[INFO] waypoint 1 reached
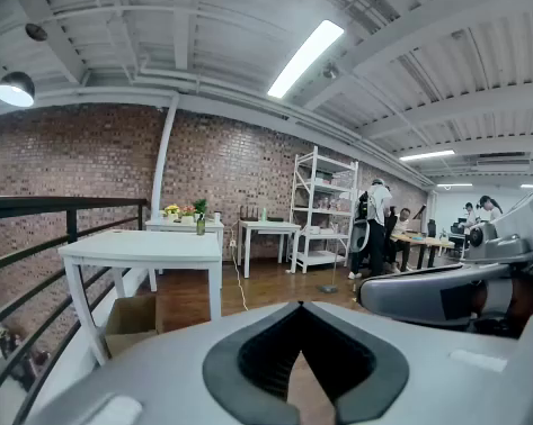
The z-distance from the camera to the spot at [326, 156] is 3.14m.
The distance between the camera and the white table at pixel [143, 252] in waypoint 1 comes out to 0.66m.
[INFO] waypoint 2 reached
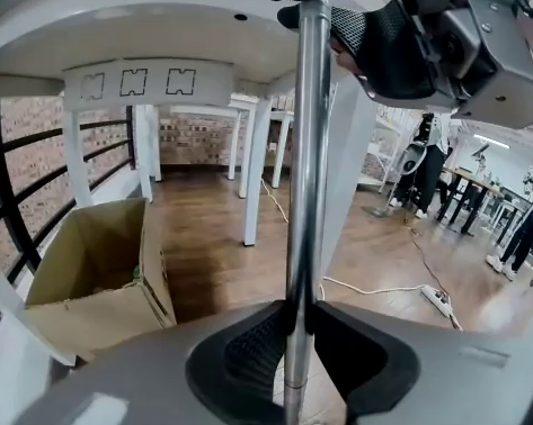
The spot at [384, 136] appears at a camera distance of 2.29m.
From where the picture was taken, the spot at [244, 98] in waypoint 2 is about 0.99m away.
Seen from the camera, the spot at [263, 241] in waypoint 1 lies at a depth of 2.73m.
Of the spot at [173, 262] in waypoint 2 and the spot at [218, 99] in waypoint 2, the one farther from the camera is the spot at [173, 262] in waypoint 2.
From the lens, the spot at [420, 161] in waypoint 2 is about 1.46m away.
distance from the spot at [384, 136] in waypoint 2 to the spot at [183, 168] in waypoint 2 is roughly 2.99m
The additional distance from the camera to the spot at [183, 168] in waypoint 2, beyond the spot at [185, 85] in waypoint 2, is 1.40m.
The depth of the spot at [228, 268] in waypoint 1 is 2.42m.
